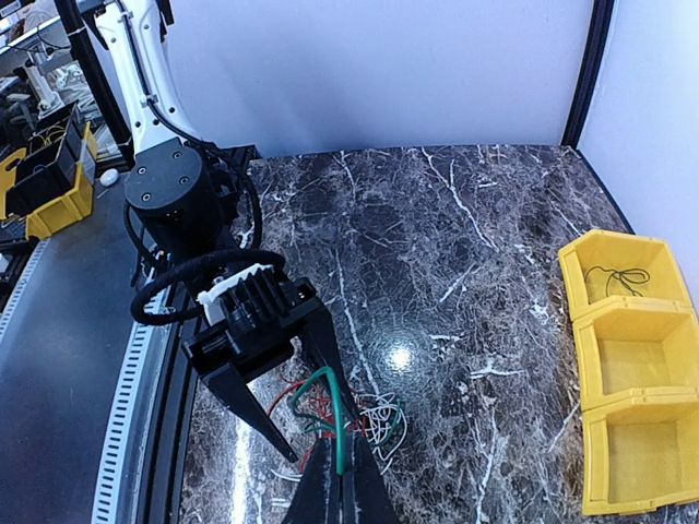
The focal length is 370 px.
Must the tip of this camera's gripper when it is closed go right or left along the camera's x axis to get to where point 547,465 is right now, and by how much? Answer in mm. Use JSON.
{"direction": "right", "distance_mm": 234}

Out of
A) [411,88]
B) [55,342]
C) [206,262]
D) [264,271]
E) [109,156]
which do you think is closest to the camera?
[264,271]

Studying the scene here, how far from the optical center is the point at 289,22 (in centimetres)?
57.0

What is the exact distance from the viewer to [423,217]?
589mm

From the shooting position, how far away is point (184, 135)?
0.304 metres

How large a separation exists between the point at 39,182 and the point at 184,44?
40.0 cm

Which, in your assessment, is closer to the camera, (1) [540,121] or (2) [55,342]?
(2) [55,342]

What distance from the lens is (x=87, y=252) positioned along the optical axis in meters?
0.615

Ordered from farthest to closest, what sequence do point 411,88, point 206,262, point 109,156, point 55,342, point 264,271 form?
point 109,156 > point 411,88 > point 55,342 > point 206,262 > point 264,271

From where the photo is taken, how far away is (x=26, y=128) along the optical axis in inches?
31.41

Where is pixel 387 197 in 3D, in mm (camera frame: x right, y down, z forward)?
(81, -112, 627)

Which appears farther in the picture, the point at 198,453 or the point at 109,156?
the point at 109,156

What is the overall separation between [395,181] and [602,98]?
1.592ft

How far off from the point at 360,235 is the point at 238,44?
0.424m

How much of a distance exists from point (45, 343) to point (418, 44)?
2.793ft

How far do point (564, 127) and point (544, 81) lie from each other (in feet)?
0.454

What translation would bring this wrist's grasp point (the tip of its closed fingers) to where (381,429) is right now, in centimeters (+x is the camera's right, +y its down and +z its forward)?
(4.7, 13.4, 29.4)

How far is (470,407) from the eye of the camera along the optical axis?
1.286ft

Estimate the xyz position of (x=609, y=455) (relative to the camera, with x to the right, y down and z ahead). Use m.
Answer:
(0.318, 0.227, 0.320)

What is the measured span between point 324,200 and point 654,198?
0.592 m

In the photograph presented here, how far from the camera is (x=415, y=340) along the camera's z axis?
17.98 inches

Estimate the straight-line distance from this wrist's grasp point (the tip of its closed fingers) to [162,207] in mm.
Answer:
181

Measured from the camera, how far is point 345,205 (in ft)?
2.049

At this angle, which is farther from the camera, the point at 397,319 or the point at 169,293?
the point at 169,293

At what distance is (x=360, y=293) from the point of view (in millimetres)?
509

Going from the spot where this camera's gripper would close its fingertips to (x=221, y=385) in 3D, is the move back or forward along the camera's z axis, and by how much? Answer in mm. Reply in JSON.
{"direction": "forward", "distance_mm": 123}

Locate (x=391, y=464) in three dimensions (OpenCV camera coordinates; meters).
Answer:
(0.056, 0.218, 0.362)
